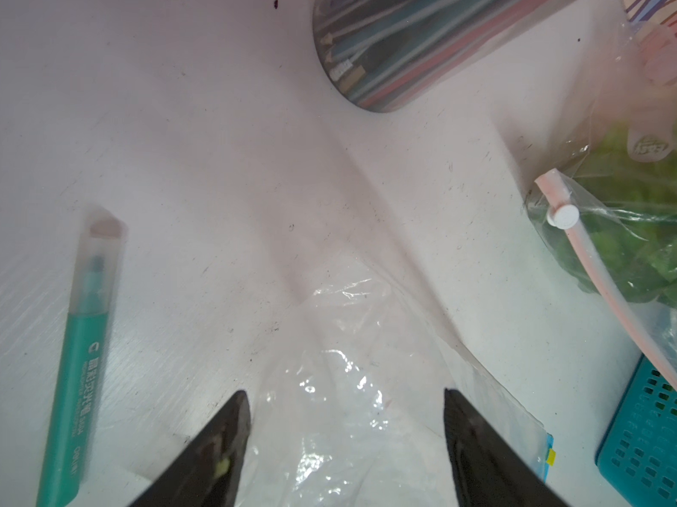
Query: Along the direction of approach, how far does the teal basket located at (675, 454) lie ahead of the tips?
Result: 102 mm
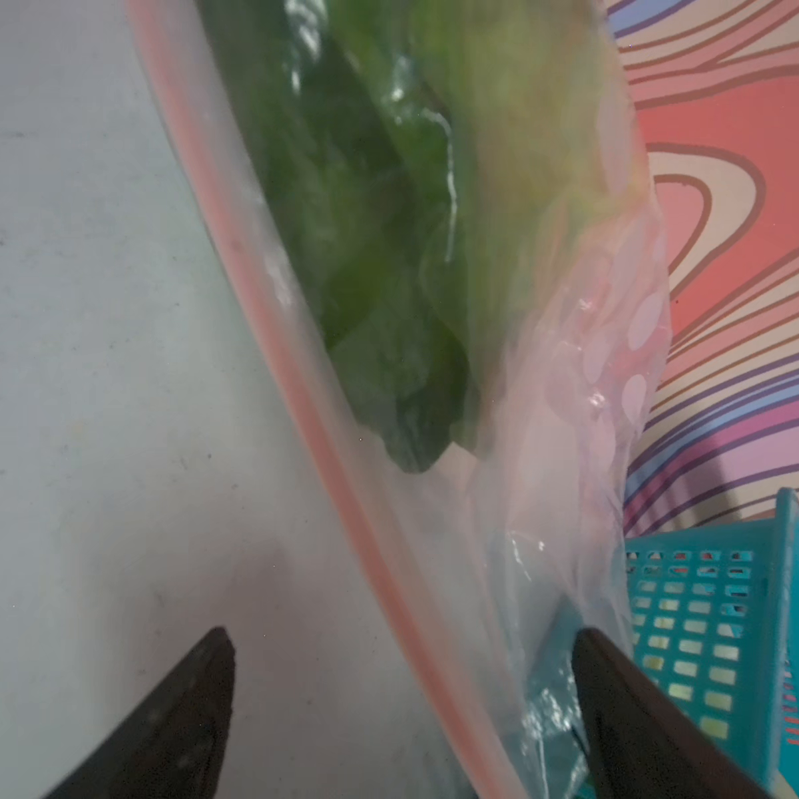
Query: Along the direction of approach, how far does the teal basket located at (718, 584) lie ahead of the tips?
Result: 85 mm
